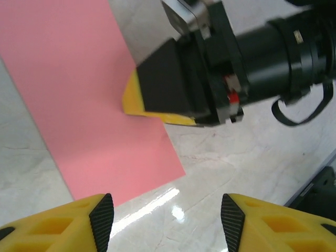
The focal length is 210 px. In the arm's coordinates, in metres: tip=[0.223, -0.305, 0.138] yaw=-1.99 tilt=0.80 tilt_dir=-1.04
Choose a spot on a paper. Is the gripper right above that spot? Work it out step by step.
Paper: at (78, 105)
Where the gripper would land: (100, 182)
Offset right in the image ≈ -0.024 m
Offset up in the image ≈ 0.073 m
Image right, in the arm's axes = (cos(yaw), sin(yaw)) = (cos(-1.99), sin(-1.99)) = (-0.407, -0.913)
Image up, in the arm's axes = (-sin(yaw), cos(yaw)) = (0.913, -0.407)
Move = offset right · image right + offset up · image up = -0.024 · (-0.407, -0.913) + 0.073 · (0.913, -0.407) = (0.076, -0.008) m
Target = tip + move = (0.223, -0.305) + (0.076, -0.008) = (0.299, -0.313) m
Distance to move = √(0.076² + (-0.008)²) = 0.076 m
Lined up (within 0.02 m)? 0.076 ≥ 0.02, so no
